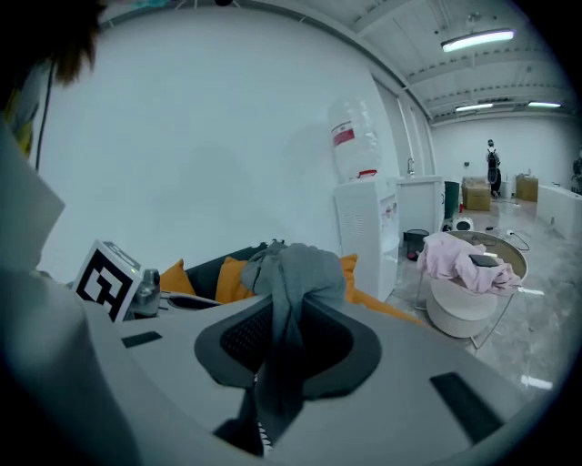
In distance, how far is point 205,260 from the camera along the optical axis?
548 millimetres

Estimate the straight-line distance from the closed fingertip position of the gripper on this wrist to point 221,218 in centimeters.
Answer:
56.6

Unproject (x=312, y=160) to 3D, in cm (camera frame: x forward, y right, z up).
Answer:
(75.4, 11.5, 39.8)

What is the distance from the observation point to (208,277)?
1.652 feet

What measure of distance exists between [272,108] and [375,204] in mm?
740

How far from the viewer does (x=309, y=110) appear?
2.322 feet

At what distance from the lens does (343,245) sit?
87.1 centimetres

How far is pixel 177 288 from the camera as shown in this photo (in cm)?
36.1

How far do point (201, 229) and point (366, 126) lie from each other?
0.942 meters

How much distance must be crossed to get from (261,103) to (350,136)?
506 mm

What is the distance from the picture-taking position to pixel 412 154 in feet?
6.434

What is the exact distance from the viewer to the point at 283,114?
63.7 centimetres

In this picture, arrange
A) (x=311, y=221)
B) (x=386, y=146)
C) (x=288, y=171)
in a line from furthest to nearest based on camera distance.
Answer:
(x=386, y=146)
(x=311, y=221)
(x=288, y=171)

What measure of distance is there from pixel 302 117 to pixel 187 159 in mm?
666

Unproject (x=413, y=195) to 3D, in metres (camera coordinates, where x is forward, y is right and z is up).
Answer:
(1.124, 1.239, 0.341)

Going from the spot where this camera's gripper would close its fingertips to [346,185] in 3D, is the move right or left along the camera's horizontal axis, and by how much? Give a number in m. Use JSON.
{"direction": "right", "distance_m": 0.307}

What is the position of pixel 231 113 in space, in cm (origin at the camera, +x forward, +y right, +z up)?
(51.7, -29.7, 55.8)

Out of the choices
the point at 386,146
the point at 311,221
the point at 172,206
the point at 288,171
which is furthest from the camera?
the point at 386,146

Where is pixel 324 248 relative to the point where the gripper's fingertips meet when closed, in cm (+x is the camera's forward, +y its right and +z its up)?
(75.5, 20.9, -7.3)

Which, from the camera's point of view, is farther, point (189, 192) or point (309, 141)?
point (309, 141)

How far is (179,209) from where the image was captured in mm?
480

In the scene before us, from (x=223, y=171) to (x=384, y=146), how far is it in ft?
4.946

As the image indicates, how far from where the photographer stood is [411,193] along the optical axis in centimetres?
113.5

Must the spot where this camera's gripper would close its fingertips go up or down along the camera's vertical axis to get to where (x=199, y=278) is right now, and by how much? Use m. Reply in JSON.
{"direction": "down", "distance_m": 0.158}

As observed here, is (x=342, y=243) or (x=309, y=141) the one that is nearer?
(x=309, y=141)

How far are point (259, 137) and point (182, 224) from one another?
0.541 meters

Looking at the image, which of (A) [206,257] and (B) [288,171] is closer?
(A) [206,257]
